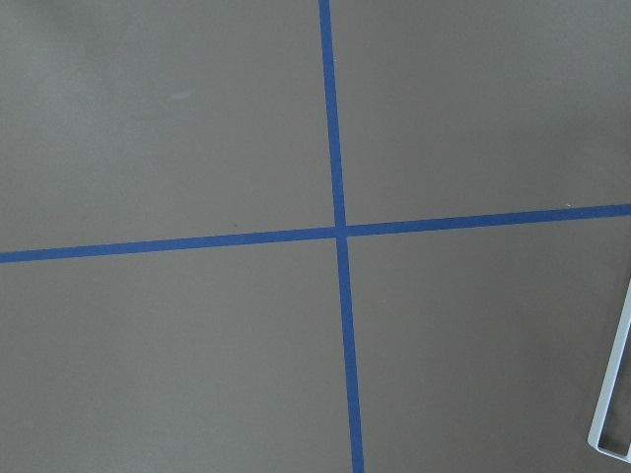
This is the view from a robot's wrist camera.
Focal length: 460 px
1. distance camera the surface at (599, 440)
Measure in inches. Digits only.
15.0
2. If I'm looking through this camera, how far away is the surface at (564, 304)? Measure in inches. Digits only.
15.4
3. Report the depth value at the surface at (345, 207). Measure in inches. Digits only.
16.4
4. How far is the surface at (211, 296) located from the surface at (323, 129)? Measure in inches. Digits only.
7.3
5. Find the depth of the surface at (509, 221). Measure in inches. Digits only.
15.8
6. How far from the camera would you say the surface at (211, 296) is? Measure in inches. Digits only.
16.7
